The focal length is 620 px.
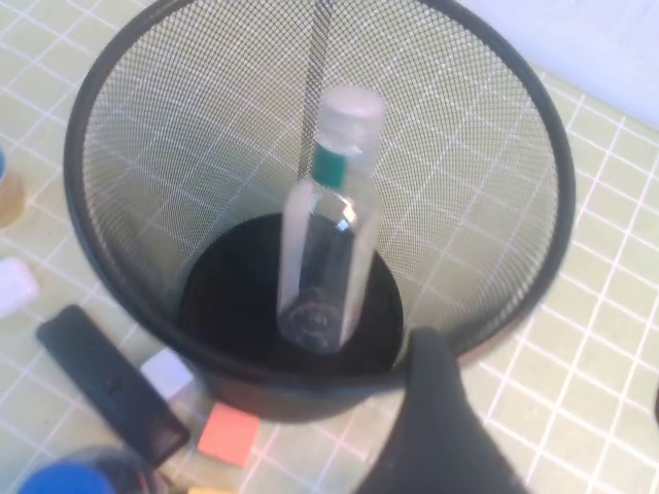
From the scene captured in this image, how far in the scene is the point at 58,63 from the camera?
2.067 ft

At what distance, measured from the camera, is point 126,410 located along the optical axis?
0.46m

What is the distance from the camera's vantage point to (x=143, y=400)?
0.46 meters

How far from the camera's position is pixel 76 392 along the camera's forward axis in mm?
479

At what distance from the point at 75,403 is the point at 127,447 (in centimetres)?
5.6

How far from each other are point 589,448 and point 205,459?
303 millimetres

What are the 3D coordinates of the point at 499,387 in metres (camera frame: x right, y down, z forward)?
(0.148, 0.111, 0.516)

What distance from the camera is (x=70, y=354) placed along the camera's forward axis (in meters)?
0.47

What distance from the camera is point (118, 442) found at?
463 mm

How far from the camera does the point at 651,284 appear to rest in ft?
1.85

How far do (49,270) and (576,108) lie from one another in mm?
536

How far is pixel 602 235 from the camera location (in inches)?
22.96

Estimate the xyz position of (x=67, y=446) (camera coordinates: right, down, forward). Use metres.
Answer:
(-0.187, 0.142, 0.461)

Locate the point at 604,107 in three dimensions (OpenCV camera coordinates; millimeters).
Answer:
(298, -154, 656)

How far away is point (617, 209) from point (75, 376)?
503 millimetres

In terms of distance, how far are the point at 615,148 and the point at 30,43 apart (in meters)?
0.60

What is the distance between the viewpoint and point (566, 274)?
0.56 m

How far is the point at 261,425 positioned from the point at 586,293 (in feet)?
1.01
